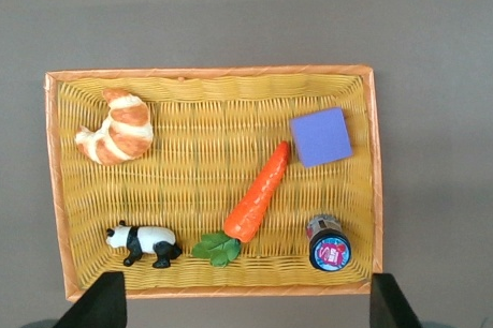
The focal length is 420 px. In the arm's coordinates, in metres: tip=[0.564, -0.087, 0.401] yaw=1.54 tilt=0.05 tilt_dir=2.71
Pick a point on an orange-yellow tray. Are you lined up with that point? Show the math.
Orange-yellow tray: at (373, 168)
Going straight down, the gripper lands at: (260, 178)
Gap right in the image ≈ 0.136 m
Gap up in the image ≈ 0.013 m
Image right, in the arm's axes = (cos(yaw), sin(yaw)) = (cos(1.54), sin(1.54)) = (0.031, 1.000)
Image up, in the arm's axes = (-sin(yaw), cos(yaw)) = (-1.000, 0.031)
Move = gap right × image right + gap up × image up = 0.136 × (0.031, 1.000) + 0.013 × (-1.000, 0.031) = (-0.009, 0.136) m
New position = tip + move = (0.564, -0.087) + (-0.009, 0.136) = (0.555, 0.049) m
Distance to move = √((-0.009)² + 0.136²) = 0.136 m
Lined up (within 0.02 m)? 0.136 ≥ 0.02, so no
